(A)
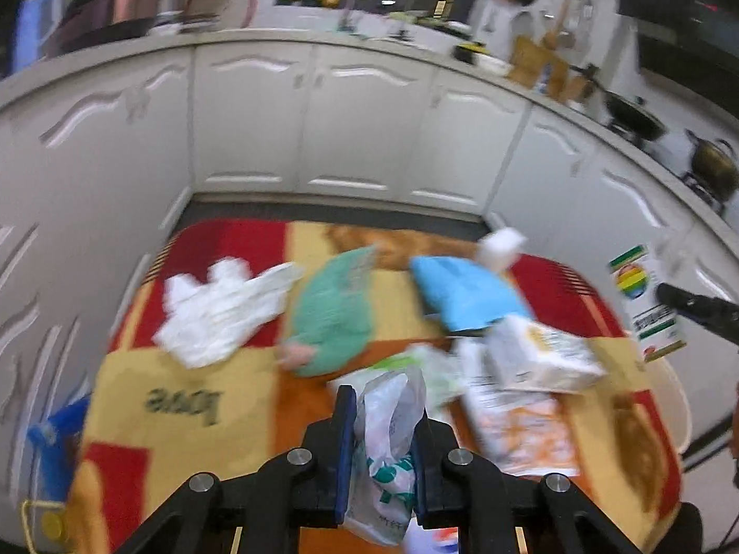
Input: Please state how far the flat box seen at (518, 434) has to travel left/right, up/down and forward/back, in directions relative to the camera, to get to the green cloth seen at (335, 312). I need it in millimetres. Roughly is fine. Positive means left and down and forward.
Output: [118, -78, 28]
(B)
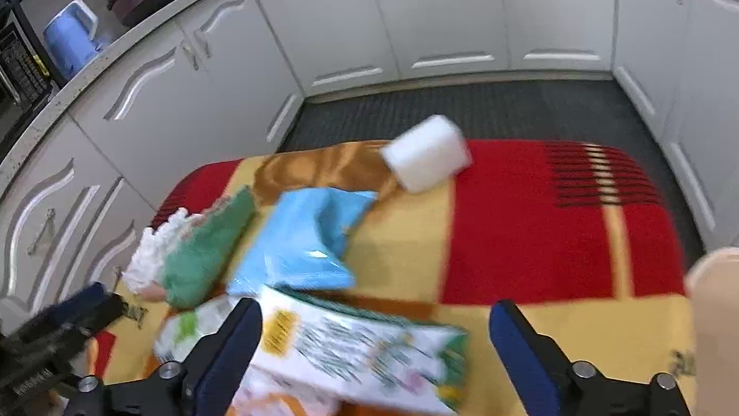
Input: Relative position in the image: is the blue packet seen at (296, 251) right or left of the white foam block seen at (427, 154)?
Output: left
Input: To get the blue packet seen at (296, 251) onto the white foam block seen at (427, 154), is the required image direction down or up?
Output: up
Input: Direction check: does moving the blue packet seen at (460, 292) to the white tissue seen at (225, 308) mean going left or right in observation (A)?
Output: left
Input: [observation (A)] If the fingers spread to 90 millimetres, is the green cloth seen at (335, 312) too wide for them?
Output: nope
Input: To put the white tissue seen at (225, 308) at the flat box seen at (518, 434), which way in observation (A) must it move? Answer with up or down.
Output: down
